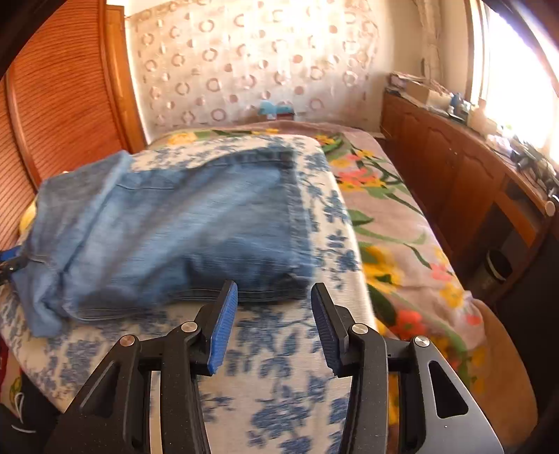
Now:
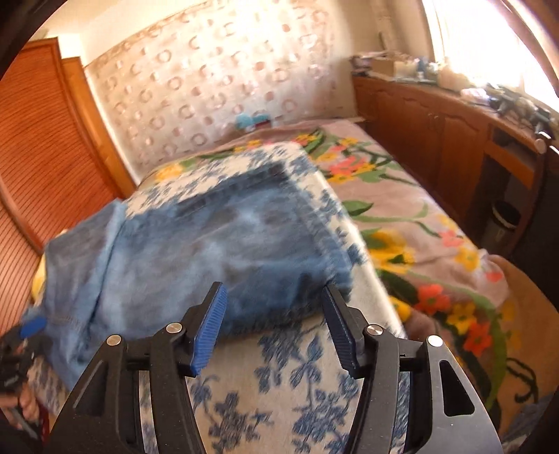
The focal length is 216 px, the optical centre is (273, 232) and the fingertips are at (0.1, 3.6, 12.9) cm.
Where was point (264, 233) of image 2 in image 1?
[248, 213]
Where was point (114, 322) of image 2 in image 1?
[91, 274]
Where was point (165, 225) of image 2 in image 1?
[166, 189]
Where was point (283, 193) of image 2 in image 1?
[282, 182]
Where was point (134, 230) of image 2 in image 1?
[134, 186]
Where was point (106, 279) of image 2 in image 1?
[94, 227]
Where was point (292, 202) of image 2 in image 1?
[286, 192]
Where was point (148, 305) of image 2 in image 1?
[128, 262]
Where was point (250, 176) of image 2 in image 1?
[257, 153]
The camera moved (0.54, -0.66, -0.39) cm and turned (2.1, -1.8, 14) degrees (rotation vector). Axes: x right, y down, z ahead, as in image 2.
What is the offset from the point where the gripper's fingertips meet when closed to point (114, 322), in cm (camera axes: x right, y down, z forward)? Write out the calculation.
Match in image 1: (91, 274)
Lens distortion: too large to triangulate
Estimated depth ≈ 17.0 cm
Right of the camera ≈ -17.2 cm
Down from the camera ≈ 9.8 cm
Offset = (right, down, depth) − fingertips = (-17.2, 9.8, 17.0) − (0.1, 3.6, 12.9) = (-17.3, 6.2, 4.1) cm
Between the fingers? no
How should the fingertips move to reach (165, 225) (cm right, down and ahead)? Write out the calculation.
Match in image 1: (166, 189)
Lens distortion: too large to triangulate
Estimated depth ≈ 27.2 cm
Right of the camera ≈ -14.8 cm
Down from the camera ≈ -0.9 cm
Offset = (right, down, depth) − fingertips = (-14.8, -0.9, 27.2) − (0.1, 3.6, 12.9) = (-14.9, -4.5, 14.3) cm
Between the fingers? no
